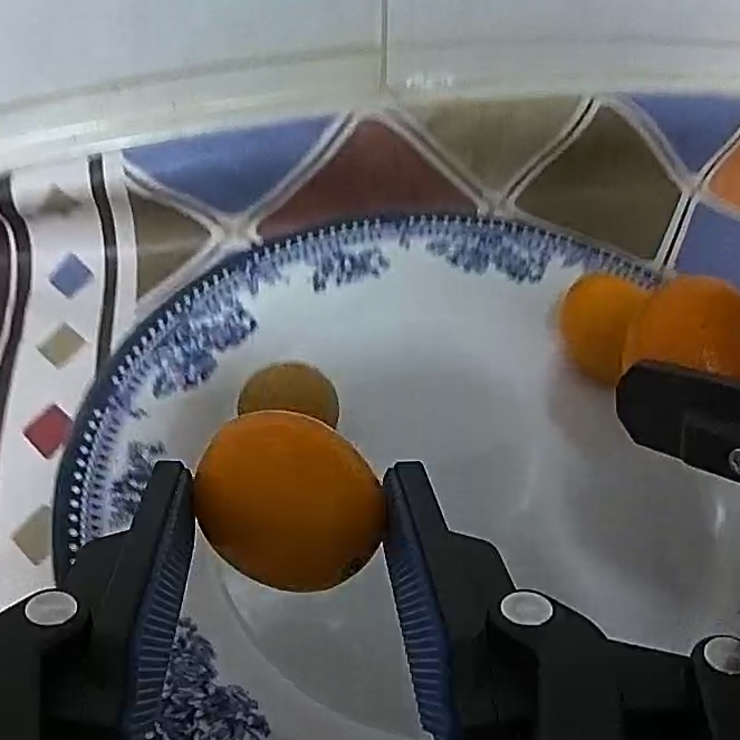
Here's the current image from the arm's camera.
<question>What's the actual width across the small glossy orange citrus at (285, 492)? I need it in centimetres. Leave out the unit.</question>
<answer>3.3</answer>
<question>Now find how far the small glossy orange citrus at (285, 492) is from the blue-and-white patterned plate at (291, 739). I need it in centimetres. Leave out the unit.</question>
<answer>6.6</answer>
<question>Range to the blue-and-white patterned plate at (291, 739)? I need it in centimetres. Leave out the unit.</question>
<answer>12.5</answer>
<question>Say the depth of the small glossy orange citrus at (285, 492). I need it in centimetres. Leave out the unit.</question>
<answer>10.5</answer>
